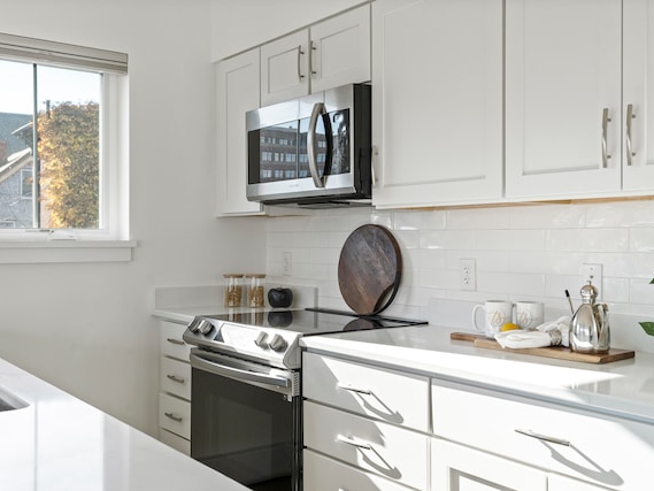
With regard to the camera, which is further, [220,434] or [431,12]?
[220,434]

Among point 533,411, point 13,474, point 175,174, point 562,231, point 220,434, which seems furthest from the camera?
point 175,174

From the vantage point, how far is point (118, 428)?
55.0 inches

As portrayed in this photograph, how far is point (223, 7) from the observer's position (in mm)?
3505

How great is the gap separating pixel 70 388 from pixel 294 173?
55.4 inches

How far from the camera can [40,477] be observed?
1.11 metres

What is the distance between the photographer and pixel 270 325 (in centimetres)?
272

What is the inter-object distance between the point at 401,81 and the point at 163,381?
5.96ft

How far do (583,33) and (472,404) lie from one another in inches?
41.8

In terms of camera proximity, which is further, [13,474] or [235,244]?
[235,244]

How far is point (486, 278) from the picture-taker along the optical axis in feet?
8.66

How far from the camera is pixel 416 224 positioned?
9.58 ft

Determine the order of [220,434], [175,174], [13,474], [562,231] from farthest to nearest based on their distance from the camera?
1. [175,174]
2. [220,434]
3. [562,231]
4. [13,474]

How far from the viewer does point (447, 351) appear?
2148 millimetres

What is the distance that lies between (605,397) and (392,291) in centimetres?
147

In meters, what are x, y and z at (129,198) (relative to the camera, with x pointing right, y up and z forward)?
(-0.92, 0.22, 3.33)

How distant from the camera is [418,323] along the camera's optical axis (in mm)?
2793

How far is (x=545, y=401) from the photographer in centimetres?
170

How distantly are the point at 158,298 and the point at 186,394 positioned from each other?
0.51 meters

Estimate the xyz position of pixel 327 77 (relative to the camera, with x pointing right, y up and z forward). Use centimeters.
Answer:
(0, 67, 283)

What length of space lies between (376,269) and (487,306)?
0.80m

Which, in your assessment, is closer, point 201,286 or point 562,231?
point 562,231

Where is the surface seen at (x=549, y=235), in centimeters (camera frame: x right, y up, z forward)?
(76, 4, 242)
